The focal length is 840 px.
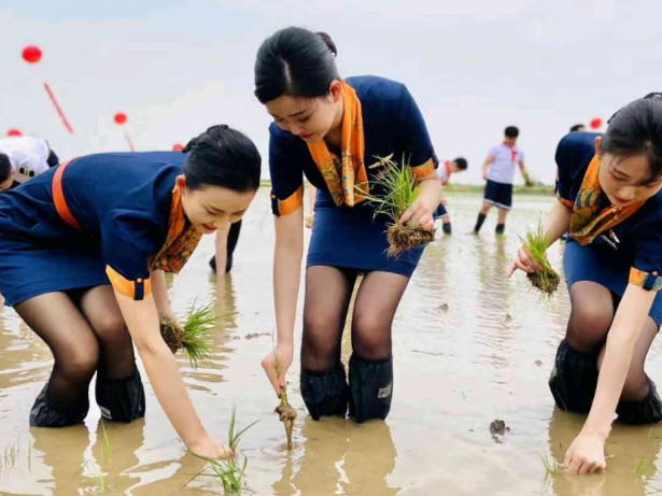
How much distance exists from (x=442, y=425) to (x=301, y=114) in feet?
4.68

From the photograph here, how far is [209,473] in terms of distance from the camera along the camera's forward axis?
2.86m

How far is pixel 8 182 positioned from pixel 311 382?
423cm

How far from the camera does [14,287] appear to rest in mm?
3326

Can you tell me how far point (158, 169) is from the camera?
314 centimetres

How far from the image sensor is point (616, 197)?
3192 mm

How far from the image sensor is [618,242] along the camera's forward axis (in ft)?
11.6

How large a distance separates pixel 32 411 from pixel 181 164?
120 centimetres

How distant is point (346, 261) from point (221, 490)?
119 centimetres

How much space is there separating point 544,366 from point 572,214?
116 centimetres

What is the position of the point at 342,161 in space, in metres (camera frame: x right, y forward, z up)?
(0.05, 3.42, 0.35)

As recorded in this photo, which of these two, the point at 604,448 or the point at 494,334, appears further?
the point at 494,334

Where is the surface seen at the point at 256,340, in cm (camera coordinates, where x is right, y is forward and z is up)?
(-44, 492, -55)

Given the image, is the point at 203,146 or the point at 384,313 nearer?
the point at 203,146

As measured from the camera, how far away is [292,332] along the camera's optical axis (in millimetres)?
3483

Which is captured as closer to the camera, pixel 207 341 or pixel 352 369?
pixel 352 369

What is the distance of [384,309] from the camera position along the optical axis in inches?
137

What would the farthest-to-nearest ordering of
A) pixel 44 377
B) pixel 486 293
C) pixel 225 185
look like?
pixel 486 293, pixel 44 377, pixel 225 185

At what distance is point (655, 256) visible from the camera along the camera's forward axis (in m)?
3.19

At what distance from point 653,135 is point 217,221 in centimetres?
156

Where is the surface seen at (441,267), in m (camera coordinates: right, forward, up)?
(1.14, 8.62, -0.20)

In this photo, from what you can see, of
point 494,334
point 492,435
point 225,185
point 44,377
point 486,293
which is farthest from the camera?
point 486,293

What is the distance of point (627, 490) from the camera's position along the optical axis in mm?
2879
